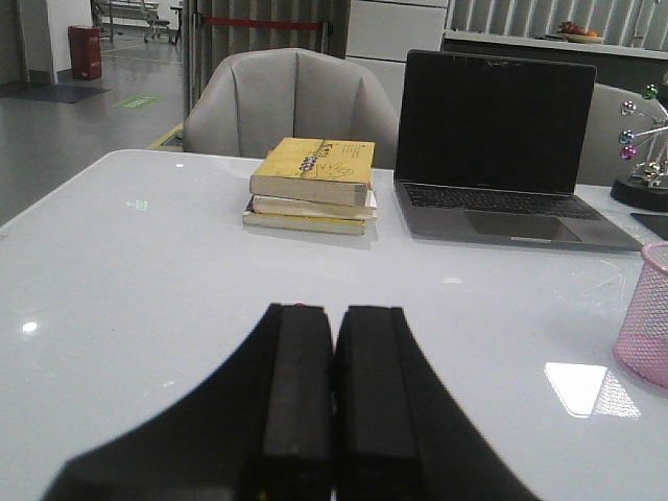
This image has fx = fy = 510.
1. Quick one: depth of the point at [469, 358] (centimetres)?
That's 43 centimetres.
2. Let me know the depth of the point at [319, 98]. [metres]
Roughly 1.16 metres.
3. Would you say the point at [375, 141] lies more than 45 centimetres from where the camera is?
Yes.
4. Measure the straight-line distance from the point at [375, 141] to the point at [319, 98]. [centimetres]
Looks like 17 centimetres.
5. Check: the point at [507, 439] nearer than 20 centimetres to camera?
No.
